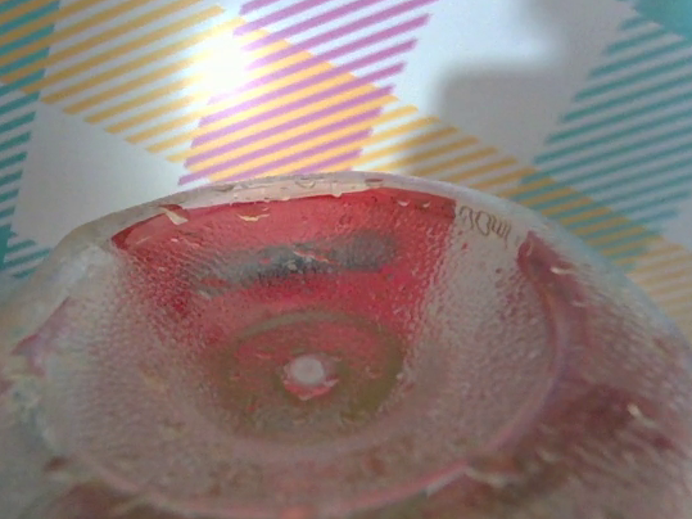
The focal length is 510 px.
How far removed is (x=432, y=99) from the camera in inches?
10.61

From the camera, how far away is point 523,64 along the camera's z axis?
0.855ft

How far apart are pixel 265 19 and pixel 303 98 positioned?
4.3 cm

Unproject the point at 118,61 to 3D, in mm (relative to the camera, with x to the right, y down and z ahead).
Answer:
(-122, -106, 265)

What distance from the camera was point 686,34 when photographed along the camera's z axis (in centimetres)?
25.3

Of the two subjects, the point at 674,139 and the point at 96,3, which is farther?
the point at 674,139

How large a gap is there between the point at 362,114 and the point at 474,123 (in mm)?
60

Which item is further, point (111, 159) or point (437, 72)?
point (111, 159)

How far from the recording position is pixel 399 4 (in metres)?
0.251

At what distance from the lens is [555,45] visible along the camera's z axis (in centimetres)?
25.6

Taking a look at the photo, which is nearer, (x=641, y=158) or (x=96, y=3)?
(x=96, y=3)

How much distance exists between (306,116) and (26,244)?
0.647ft

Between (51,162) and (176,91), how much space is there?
9.0 cm

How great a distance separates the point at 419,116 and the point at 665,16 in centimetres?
12.6

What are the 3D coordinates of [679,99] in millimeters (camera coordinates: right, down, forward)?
(174, -83, 267)

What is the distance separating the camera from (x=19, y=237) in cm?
30.9

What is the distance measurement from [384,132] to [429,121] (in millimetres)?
25

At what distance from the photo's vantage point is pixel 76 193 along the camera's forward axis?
29.7 cm

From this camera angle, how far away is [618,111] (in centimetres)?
27.0

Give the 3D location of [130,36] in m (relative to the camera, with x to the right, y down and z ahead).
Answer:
(-0.113, -0.117, 0.260)

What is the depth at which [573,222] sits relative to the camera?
0.295 m
